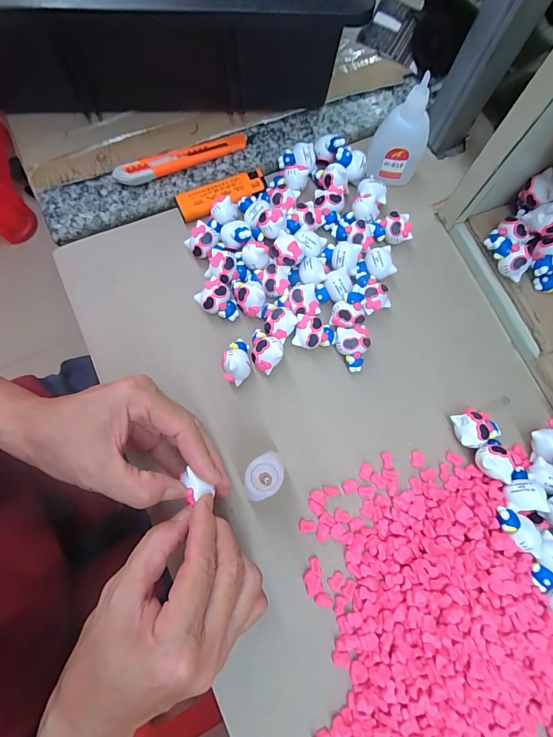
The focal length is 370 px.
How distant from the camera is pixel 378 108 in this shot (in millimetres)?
363

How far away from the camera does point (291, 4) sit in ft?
0.821

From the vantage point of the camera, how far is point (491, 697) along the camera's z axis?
0.744 feet

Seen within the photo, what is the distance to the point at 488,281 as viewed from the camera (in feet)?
1.027

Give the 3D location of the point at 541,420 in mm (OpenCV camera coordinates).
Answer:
(211, 41, 294)

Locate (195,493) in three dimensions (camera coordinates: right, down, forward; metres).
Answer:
(-0.050, 0.078, 0.230)

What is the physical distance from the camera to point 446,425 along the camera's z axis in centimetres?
29.1

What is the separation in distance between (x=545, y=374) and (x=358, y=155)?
24.1cm

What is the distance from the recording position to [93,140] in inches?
12.99

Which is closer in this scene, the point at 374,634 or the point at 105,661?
the point at 105,661

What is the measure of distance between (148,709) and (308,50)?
0.440m

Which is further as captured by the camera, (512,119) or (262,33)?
(262,33)

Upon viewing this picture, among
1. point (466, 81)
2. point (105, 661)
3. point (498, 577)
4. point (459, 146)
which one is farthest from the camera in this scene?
point (459, 146)

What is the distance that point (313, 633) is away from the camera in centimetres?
25.3

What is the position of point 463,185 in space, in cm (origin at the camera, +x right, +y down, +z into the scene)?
(14.9, -14.6, 29.5)

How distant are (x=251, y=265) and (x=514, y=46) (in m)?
0.248

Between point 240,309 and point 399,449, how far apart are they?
16.7cm

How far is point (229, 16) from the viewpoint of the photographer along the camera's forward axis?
25.0 centimetres

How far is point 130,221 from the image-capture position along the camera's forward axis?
0.324 m

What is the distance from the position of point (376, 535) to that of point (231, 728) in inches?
5.90

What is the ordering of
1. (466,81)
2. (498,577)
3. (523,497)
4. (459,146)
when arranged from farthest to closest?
(459,146)
(466,81)
(523,497)
(498,577)

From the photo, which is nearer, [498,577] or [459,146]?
[498,577]

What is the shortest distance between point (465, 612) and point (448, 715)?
6.2 centimetres
